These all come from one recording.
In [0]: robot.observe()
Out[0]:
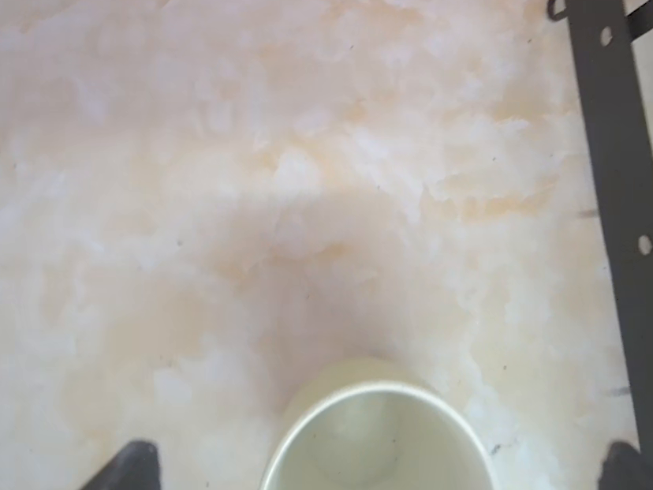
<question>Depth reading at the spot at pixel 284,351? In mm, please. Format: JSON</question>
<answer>{"answer_mm": 286}</answer>
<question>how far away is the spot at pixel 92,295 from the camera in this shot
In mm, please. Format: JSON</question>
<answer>{"answer_mm": 284}</answer>
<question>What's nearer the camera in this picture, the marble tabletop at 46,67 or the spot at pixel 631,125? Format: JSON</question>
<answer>{"answer": "spot at pixel 631,125"}</answer>
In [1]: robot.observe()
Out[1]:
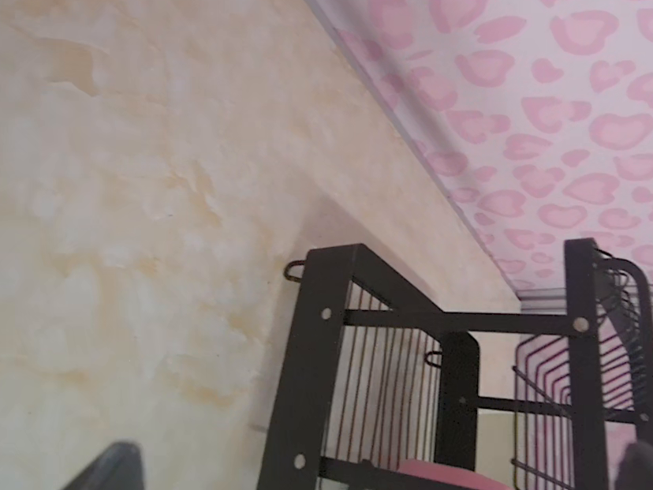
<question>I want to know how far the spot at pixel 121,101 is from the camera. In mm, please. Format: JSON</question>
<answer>{"answer_mm": 350}</answer>
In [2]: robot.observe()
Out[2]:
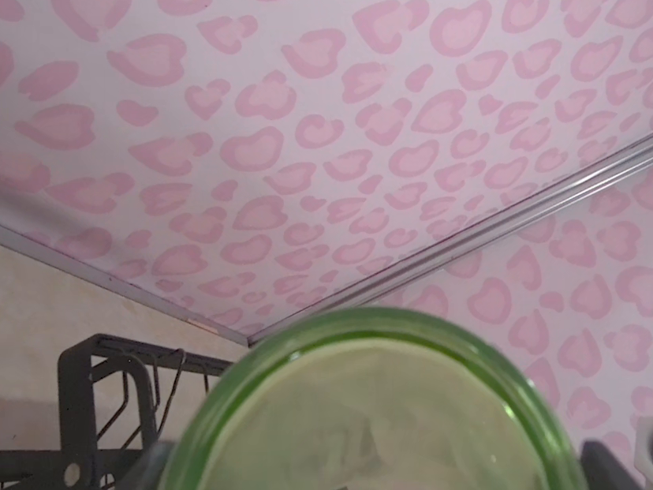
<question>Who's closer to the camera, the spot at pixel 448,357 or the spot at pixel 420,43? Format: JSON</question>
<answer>{"answer": "spot at pixel 448,357"}</answer>
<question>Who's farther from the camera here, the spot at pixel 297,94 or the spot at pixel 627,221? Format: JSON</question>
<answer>{"answer": "spot at pixel 627,221"}</answer>
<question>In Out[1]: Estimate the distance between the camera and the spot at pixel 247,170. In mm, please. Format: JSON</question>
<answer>{"answer_mm": 438}</answer>
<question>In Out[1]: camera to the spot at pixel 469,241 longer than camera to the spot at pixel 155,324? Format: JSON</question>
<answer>{"answer": true}</answer>
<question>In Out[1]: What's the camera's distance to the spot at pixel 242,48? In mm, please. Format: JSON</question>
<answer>{"answer_mm": 439}</answer>
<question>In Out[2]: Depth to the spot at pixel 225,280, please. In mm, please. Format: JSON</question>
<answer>{"answer_mm": 822}</answer>
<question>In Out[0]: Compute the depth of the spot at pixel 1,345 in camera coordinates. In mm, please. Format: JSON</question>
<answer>{"answer_mm": 282}</answer>
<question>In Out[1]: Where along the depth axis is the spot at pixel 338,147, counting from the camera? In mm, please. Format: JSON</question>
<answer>{"answer_mm": 543}</answer>
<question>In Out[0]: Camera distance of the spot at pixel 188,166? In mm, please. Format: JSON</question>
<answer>{"answer_mm": 287}</answer>
